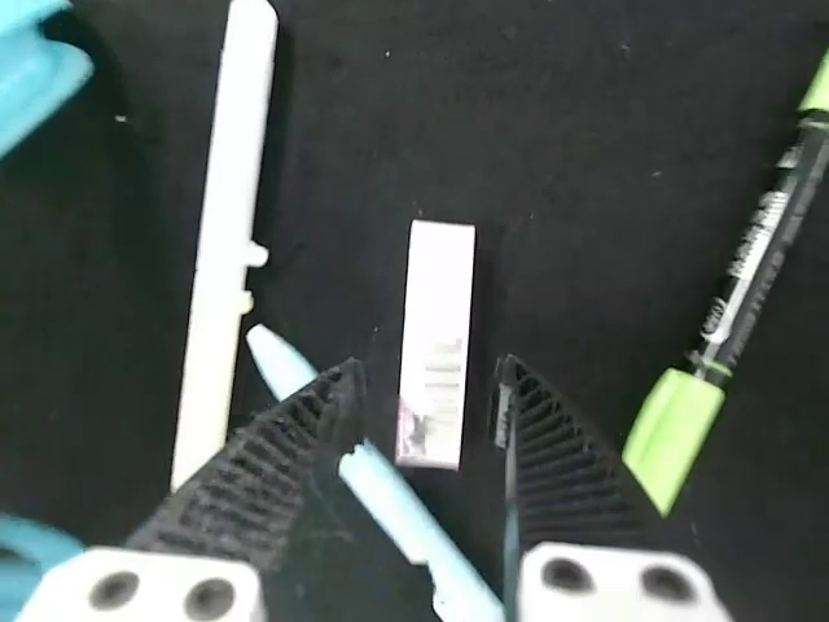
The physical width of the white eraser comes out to 18 mm.
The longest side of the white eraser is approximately 65 mm.
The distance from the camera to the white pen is 158 mm.
